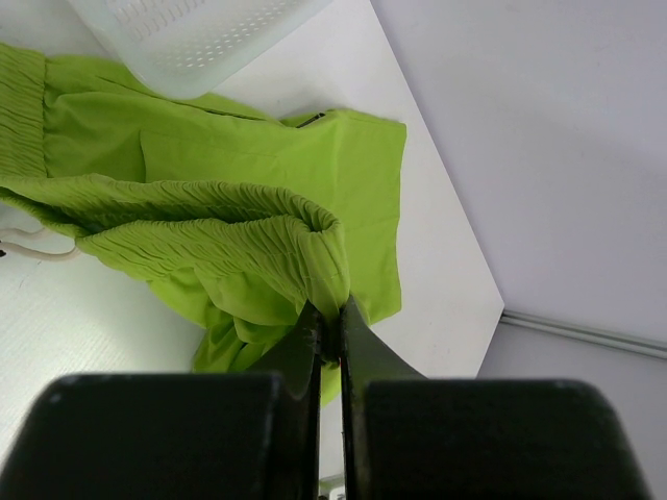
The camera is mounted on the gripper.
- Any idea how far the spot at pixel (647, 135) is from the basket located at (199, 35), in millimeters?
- ~539 millimeters
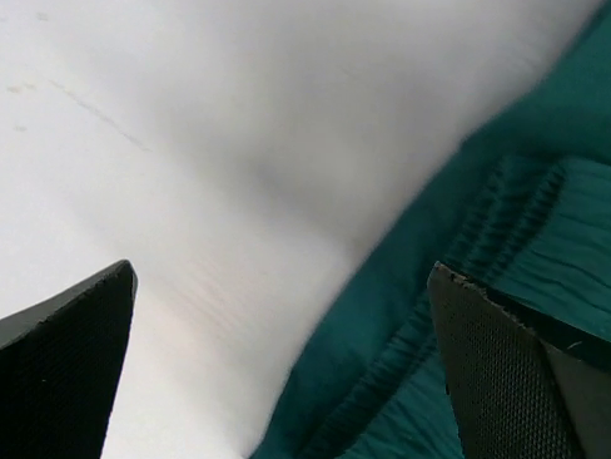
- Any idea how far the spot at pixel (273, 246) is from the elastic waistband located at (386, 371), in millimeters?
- ~85 millimeters
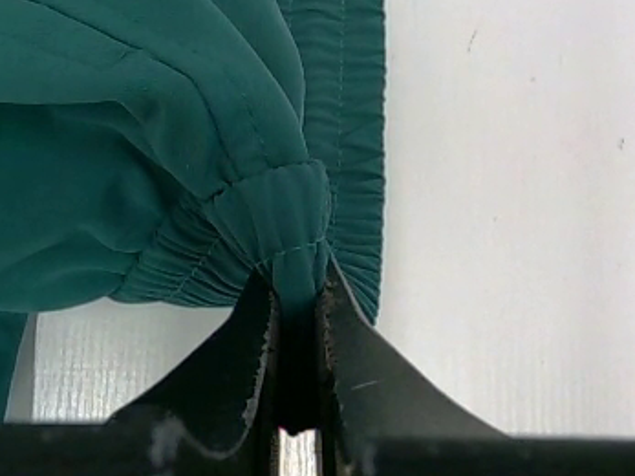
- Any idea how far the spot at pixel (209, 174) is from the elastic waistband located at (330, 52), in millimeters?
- ~141 millimeters
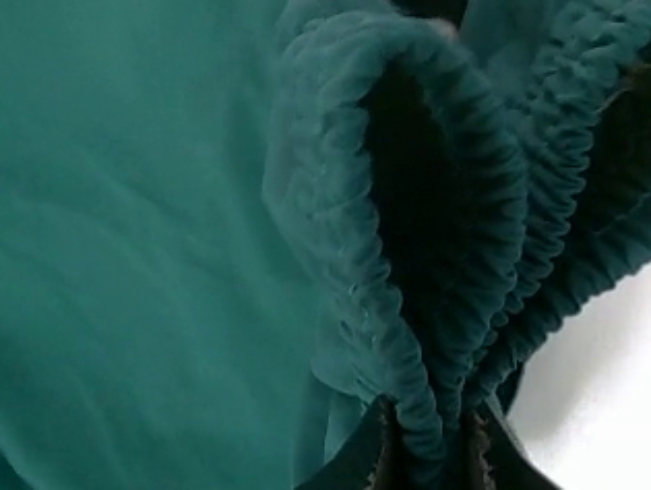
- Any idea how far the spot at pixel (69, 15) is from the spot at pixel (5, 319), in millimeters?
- ~162 millimeters
